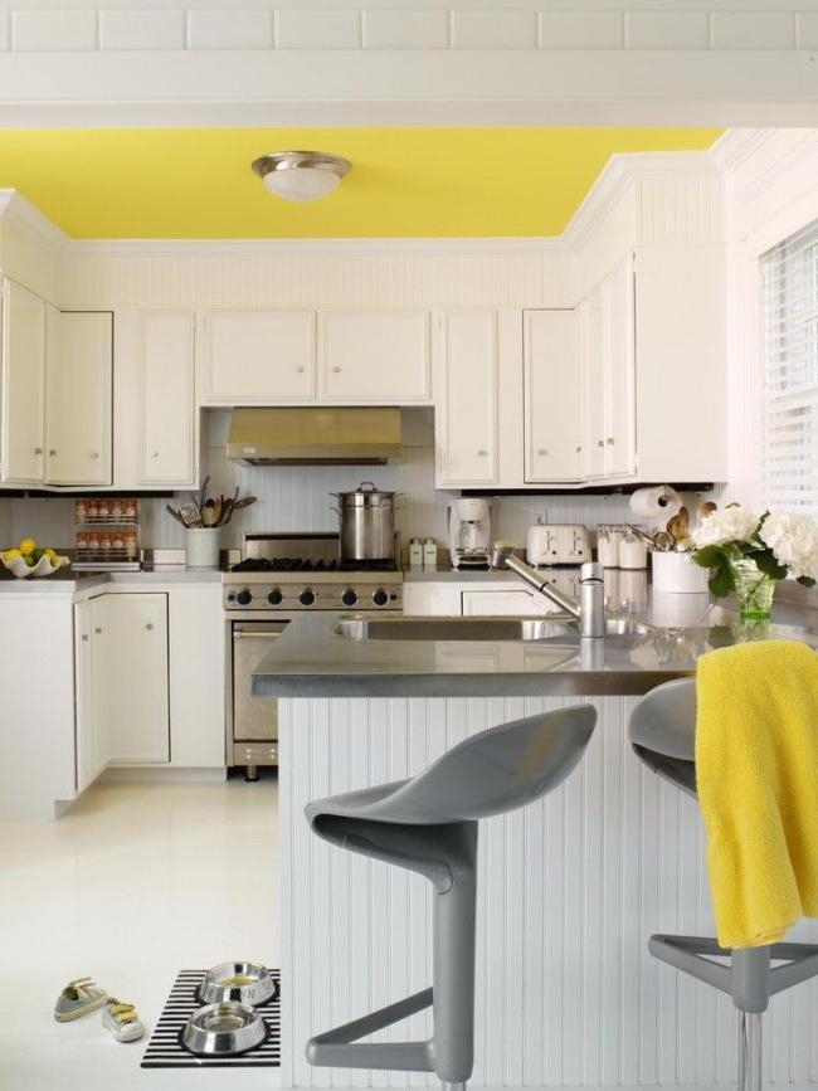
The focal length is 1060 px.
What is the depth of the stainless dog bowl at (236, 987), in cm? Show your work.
Edge pixels: (197, 987), (277, 991)
Real size across the line of sight ≈ 20.5 cm
Size in the image = √((277 − 197)² + (991 − 987)²) = 80 px
Distance from the camera = focal length × real size ÷ size in the image = 1060 × 20.5 ÷ 80 = 271.6 cm
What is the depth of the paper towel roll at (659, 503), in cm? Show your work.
Edge pixels: (629, 503), (682, 503)
Real size across the line of sight ≈ 22.2 cm
Size in the image = 682 − 629 = 53 px
Distance from the camera = focal length × real size ÷ size in the image = 1060 × 22.2 ÷ 53 = 444.0 cm
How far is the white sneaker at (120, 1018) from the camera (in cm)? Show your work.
Edge pixels: (123, 1001), (123, 1043)
Real size across the line of sight ≈ 10.1 cm
Size in the image = 1043 − 1001 = 42 px
Distance from the camera = focal length × real size ÷ size in the image = 1060 × 10.1 ÷ 42 = 254.9 cm
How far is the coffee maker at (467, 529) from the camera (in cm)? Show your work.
Edge pixels: (469, 498), (470, 569)
Real size across the line of sight ≈ 35.5 cm
Size in the image = √((470 − 469)² + (569 − 498)²) = 71 px
Distance from the camera = focal length × real size ÷ size in the image = 1060 × 35.5 ÷ 71 = 530.0 cm
